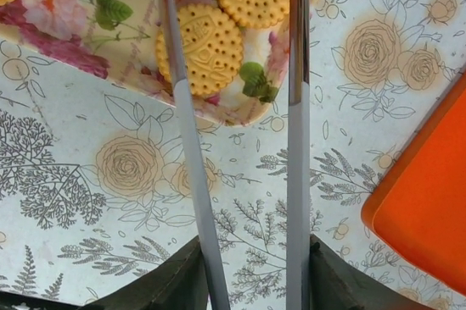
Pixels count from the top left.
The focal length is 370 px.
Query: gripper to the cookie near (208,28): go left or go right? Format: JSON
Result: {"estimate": "left"}
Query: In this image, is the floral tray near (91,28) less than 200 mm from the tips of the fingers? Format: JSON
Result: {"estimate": true}
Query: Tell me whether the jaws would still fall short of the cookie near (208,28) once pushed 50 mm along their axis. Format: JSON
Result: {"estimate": true}
